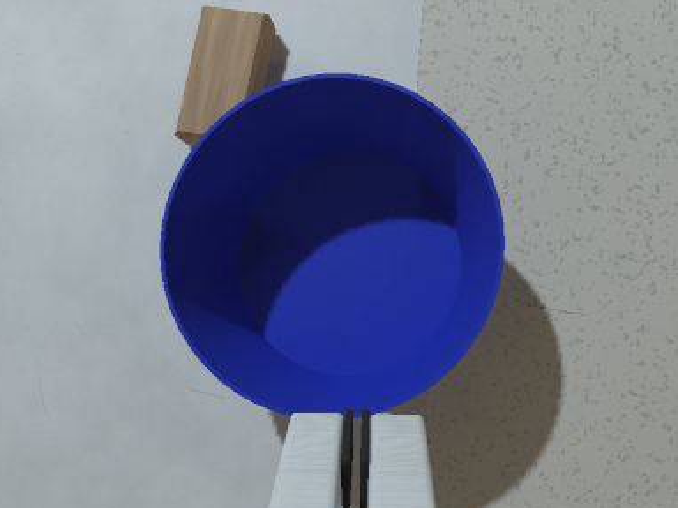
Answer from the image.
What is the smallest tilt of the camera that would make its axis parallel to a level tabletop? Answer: 78°
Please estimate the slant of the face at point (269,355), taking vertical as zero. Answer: 12°
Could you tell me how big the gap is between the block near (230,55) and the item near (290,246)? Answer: 0.5 in
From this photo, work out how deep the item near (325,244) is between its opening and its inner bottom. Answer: 1.7 in
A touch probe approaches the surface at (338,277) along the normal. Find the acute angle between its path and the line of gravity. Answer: 0°
